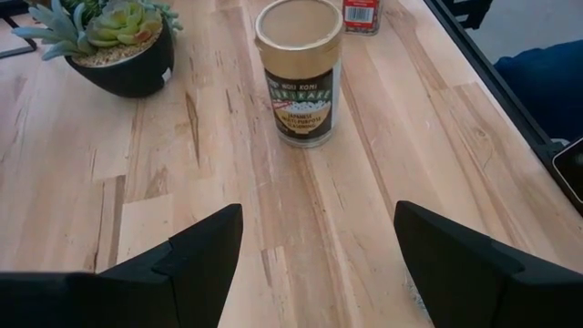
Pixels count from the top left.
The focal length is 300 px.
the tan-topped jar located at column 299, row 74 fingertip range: 11.9 cm
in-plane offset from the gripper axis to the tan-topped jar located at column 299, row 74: 0.7 cm left, 4.6 cm up
